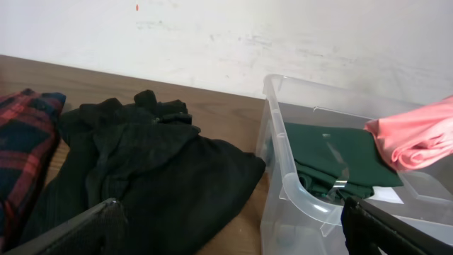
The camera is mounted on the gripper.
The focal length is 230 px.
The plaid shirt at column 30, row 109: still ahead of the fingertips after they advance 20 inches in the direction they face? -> No
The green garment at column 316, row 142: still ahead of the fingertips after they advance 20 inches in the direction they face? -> No
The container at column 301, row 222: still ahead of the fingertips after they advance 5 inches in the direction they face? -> No
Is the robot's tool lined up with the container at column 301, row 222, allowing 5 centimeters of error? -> No
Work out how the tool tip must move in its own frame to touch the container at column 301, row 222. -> 2.3 inches right / 3.0 inches down / 2.4 inches forward
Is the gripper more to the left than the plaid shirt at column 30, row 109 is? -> No
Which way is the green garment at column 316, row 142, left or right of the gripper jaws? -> right
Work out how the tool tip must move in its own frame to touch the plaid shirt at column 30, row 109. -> 10.9 inches left / 1.8 inches down / 9.0 inches forward
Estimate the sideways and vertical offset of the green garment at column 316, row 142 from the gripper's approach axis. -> 5.3 inches right / 3.9 inches down
